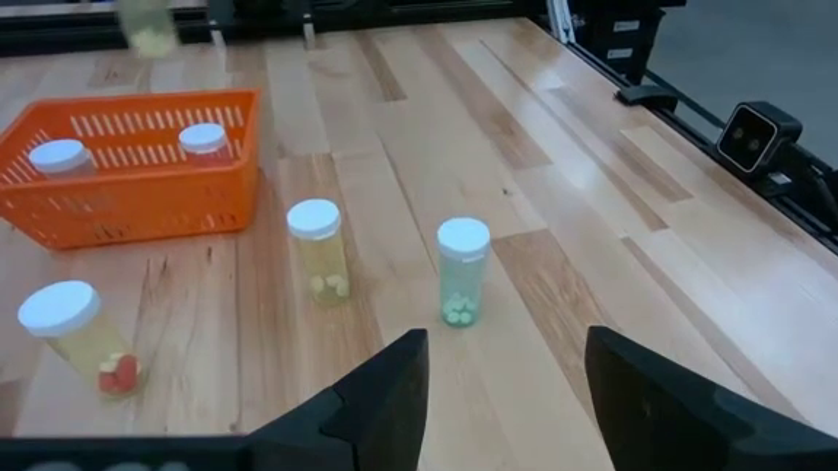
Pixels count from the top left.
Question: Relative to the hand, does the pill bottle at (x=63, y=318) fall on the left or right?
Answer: left

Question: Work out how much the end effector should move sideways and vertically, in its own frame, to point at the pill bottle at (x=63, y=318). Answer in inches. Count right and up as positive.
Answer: (-7.0, -1.2)

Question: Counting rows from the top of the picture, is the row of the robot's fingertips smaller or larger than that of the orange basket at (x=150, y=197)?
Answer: larger

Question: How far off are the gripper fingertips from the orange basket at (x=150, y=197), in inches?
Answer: 10.8

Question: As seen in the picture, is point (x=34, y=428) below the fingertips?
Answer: yes

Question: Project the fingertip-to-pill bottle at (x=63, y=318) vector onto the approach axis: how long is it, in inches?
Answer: 3.0

